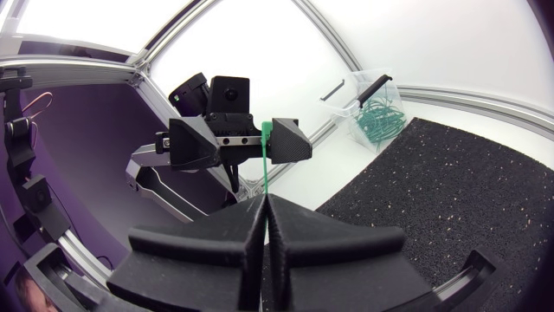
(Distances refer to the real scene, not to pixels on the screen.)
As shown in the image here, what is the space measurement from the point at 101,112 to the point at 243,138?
61.40 inches

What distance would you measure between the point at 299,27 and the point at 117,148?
142.3cm

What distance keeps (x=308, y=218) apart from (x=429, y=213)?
330mm

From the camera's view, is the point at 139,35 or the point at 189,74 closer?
the point at 139,35

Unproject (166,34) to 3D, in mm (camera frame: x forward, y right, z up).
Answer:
(640, -423, 464)

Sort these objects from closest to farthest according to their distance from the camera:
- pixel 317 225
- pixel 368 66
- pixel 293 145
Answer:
pixel 317 225
pixel 293 145
pixel 368 66

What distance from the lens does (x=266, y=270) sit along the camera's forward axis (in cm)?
41.7

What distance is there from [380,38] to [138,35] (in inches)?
34.13

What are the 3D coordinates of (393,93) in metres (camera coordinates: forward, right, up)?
(0.432, 0.329, 0.140)

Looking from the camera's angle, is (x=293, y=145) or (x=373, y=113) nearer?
(x=293, y=145)

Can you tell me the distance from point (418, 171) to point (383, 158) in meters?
0.122

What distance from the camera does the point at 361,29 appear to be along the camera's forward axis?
54.2 cm

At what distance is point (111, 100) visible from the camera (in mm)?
1188

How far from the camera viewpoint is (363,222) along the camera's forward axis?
1.135ft

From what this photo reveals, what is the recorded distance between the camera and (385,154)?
0.443 m

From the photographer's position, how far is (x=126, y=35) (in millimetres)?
490

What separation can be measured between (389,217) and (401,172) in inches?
4.56

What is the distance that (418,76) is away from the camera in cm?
46.1

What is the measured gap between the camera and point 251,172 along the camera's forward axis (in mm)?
871

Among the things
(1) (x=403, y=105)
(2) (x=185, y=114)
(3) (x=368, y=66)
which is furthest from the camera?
(3) (x=368, y=66)

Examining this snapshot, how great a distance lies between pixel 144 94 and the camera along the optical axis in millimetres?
707

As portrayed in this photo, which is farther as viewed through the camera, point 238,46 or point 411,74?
point 238,46

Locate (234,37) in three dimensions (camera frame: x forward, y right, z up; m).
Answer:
(0.706, -0.141, 0.441)
